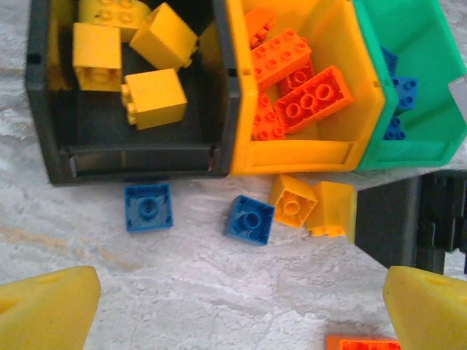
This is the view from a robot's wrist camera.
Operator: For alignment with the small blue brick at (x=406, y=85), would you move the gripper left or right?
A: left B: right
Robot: B
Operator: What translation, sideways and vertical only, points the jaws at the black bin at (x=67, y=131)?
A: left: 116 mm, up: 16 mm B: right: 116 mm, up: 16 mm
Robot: A
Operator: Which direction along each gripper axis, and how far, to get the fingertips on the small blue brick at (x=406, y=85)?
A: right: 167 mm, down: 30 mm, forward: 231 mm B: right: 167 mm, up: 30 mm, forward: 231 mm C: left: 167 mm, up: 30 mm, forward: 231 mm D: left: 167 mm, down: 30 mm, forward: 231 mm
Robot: B
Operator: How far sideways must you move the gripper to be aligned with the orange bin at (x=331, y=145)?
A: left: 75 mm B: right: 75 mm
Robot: B
